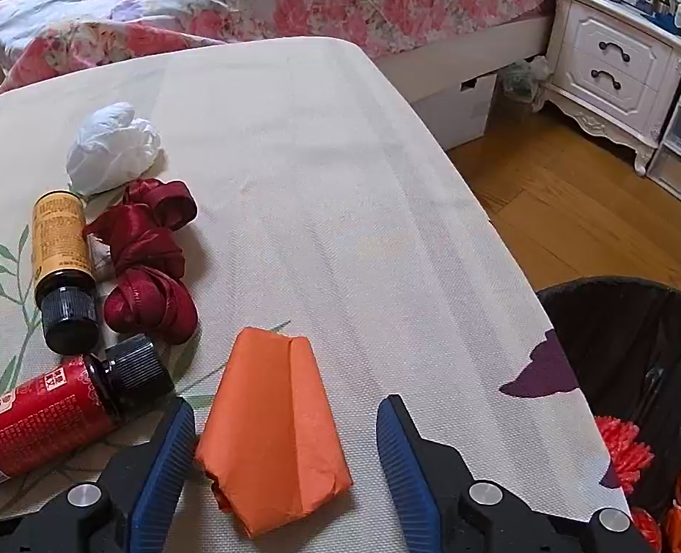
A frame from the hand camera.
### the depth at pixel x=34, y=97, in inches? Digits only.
10.8

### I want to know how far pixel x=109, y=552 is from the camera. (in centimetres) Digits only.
5.5

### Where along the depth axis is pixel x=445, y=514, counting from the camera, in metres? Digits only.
0.073

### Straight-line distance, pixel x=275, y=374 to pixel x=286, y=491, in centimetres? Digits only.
3.1

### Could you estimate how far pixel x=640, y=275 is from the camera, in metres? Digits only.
1.079

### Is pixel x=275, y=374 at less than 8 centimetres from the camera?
no

